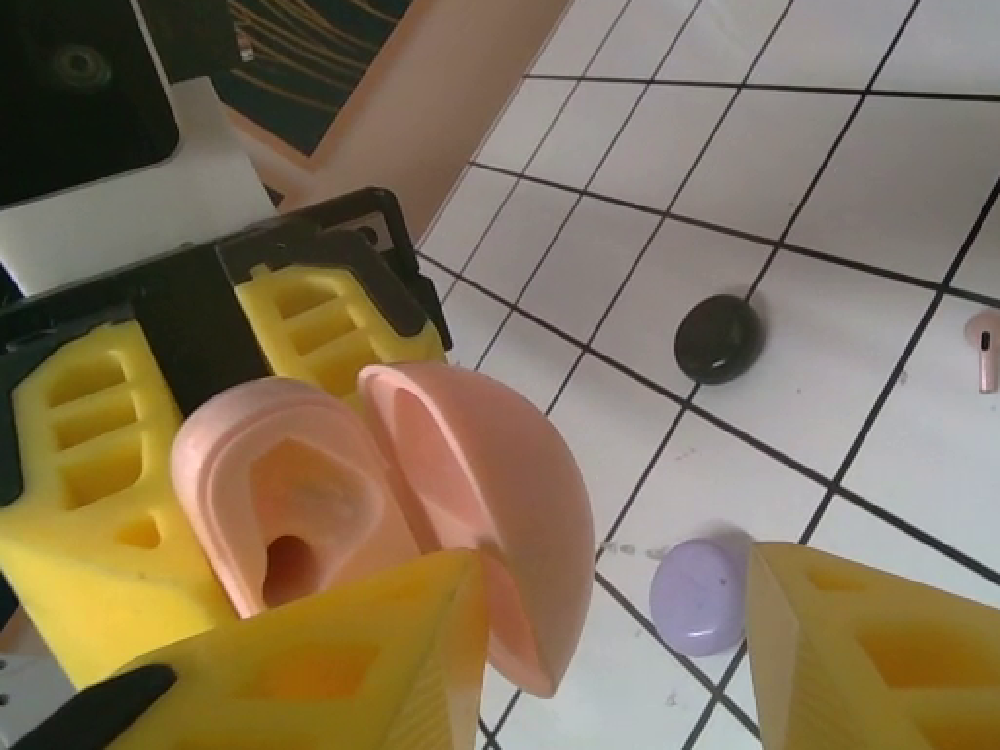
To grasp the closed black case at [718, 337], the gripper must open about 0.049 metres.
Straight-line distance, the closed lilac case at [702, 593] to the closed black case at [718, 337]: 0.126 metres.
